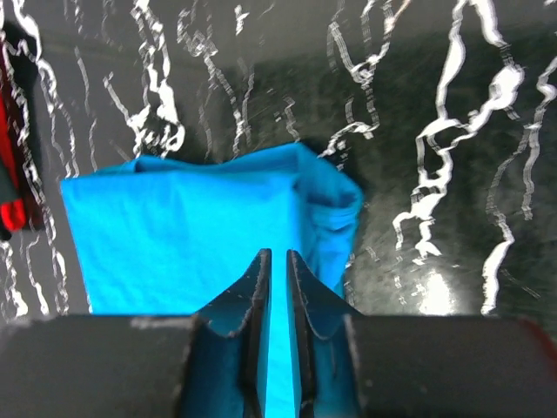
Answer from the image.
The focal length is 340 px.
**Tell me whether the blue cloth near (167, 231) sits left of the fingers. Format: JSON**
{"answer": true}

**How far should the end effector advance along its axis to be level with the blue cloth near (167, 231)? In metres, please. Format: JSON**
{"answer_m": 0.070}

